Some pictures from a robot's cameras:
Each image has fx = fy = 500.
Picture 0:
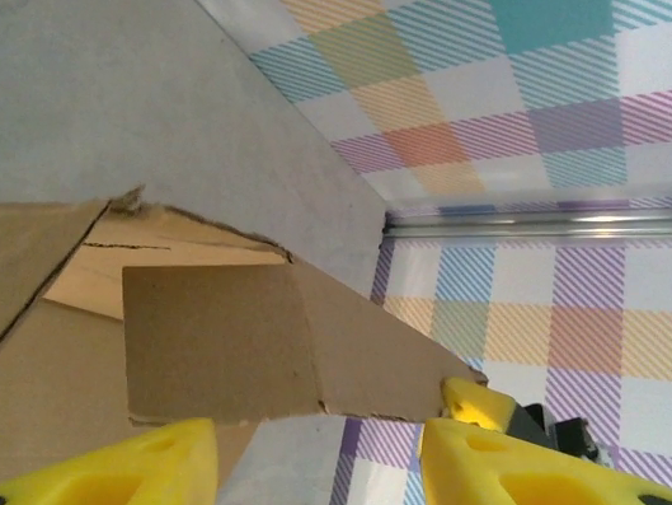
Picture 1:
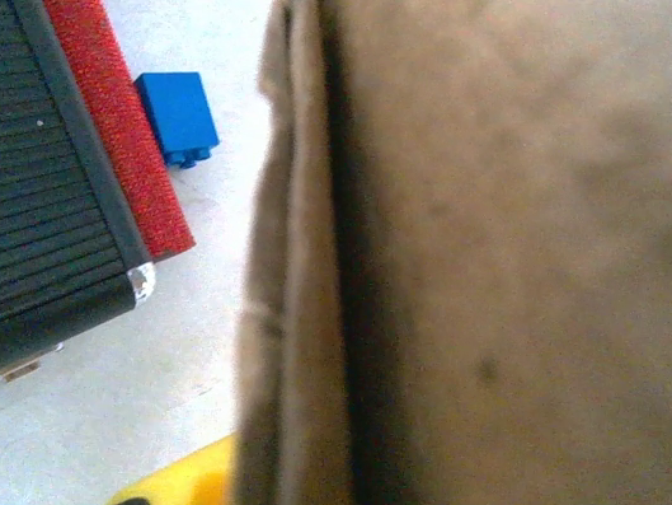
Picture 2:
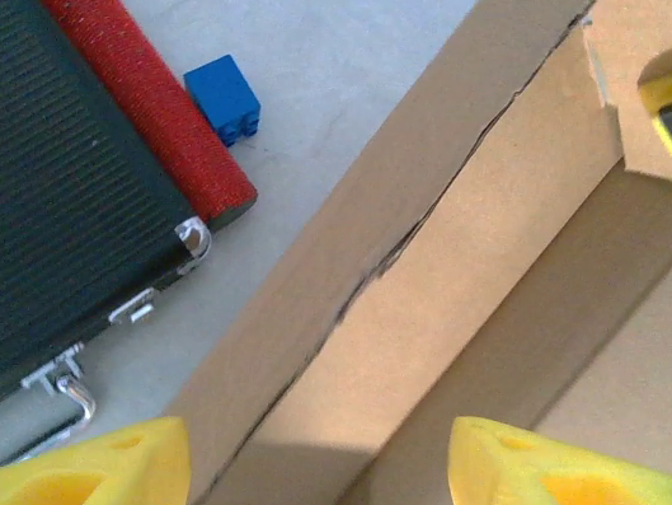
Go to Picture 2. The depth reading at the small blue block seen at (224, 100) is 29 cm.
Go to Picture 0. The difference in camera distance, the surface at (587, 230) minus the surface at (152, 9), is 28 cm.
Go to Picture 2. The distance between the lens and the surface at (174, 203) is 24 cm.
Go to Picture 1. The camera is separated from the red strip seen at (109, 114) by 21 cm.
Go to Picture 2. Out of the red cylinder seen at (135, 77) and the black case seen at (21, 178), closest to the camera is the black case.
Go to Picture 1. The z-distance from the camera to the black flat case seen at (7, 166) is 16 cm.
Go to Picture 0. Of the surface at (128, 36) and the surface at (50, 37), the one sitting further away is the surface at (128, 36).
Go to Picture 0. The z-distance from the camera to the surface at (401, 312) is 83 cm.
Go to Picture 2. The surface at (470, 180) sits 22 cm from the camera.
